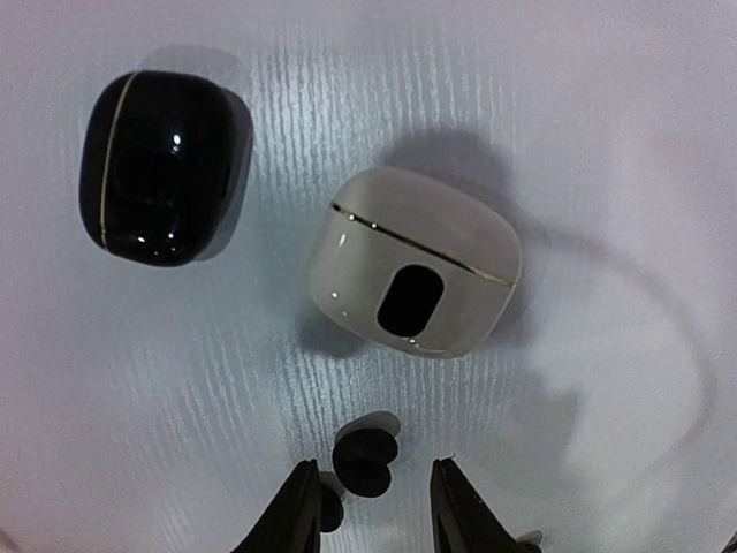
**Question:** Out of the white case at (x=415, y=263) and the point at (x=633, y=478), which one is the farther away?
**Answer:** The point at (x=633, y=478).

**Question:** the closed black case at (x=161, y=167) further than 50 mm from cam
Yes or no?
**Answer:** Yes.

**Question:** depth from camera for the point at (x=641, y=402)
Measure in millimetres.
**Answer:** 134 mm.

**Question:** farther from camera: the point at (x=556, y=537) or the point at (x=494, y=77)?
**Answer:** The point at (x=556, y=537).

**Question:** Estimate the distance from the camera to the point at (x=523, y=441). Measure in millimetres.
**Answer:** 136 mm.

**Question:** What's the length of the vector from the closed black case at (x=161, y=167) to the white case at (x=415, y=263)? Measure in millimetres.
**Answer:** 67 mm.

**Question:** How far does the point at (x=258, y=148) lie from the point of view of this shot? Measure in millimetres.
**Answer:** 106 mm.

**Question:** How far do you reckon the point at (x=437, y=464) is from the point at (x=523, y=441)? Measure in millimetres.
**Answer:** 67 mm.

